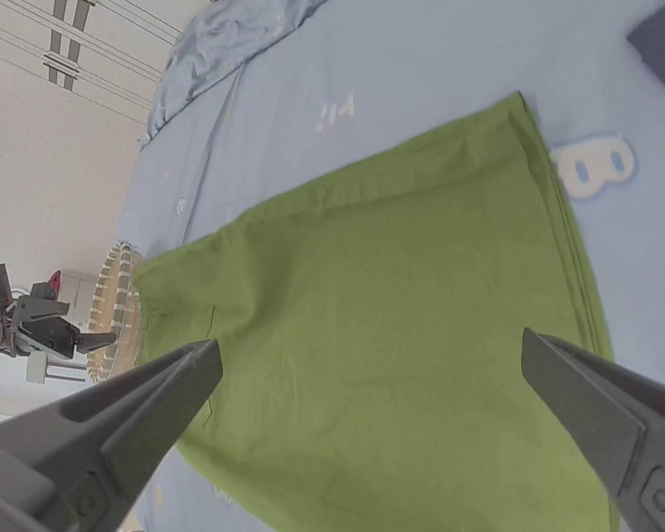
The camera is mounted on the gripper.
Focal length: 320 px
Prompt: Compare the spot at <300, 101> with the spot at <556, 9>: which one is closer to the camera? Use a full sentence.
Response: Comparing the spot at <300, 101> with the spot at <556, 9>, the nearer to the camera is the spot at <556, 9>.

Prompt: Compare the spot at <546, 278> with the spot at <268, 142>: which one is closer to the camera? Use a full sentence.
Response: Comparing the spot at <546, 278> with the spot at <268, 142>, the nearer to the camera is the spot at <546, 278>.

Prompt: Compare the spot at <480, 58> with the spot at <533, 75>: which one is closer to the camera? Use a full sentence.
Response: Comparing the spot at <480, 58> with the spot at <533, 75>, the nearer to the camera is the spot at <533, 75>.

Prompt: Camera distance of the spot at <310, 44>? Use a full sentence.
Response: In camera coordinates, the spot at <310, 44> has a depth of 14.2 inches.

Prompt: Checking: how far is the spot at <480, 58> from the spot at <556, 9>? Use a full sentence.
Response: The actual distance between the spot at <480, 58> and the spot at <556, 9> is close to 2.6 inches.

